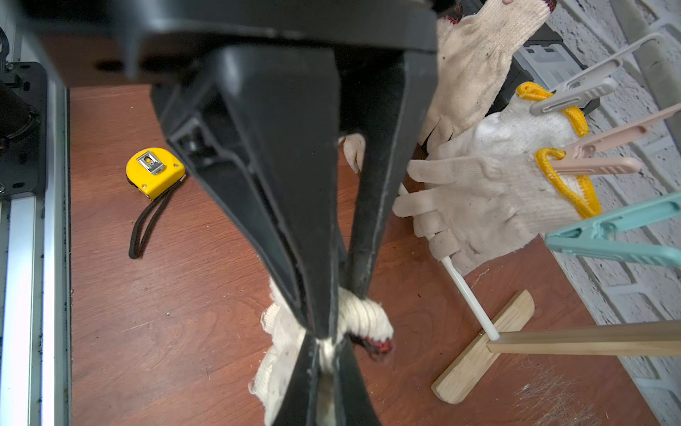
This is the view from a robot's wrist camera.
The surface at x=504, y=317 lies at roughly 35.7 cm from the camera.
The surface at x=225, y=332 lies at roughly 27.6 cm from the camera.
The surface at x=105, y=358 lies at roughly 24.4 cm from the camera.
